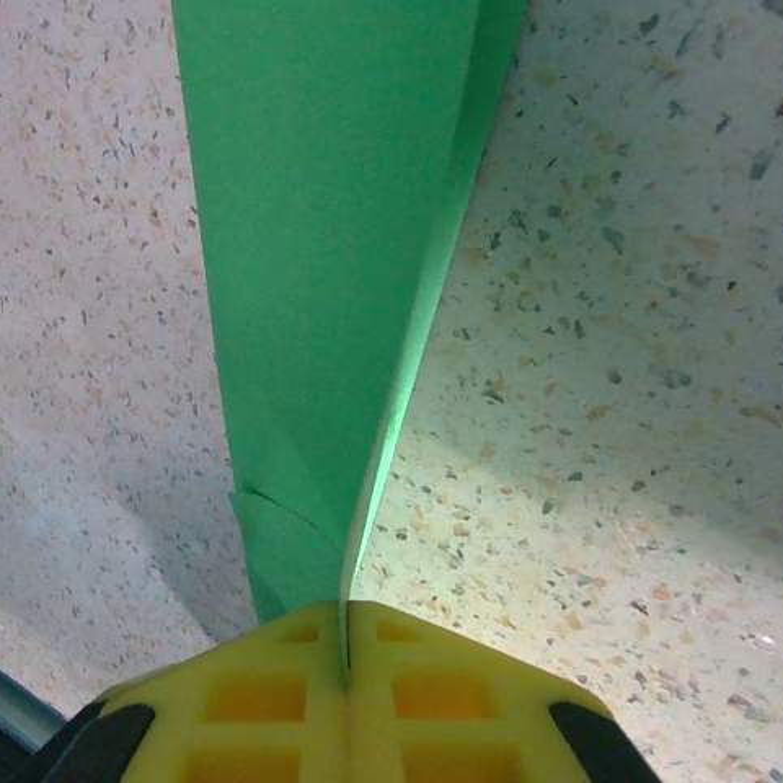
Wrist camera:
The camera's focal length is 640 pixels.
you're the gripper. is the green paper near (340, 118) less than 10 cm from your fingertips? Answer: yes
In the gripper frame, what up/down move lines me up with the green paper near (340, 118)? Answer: 6.7 cm up
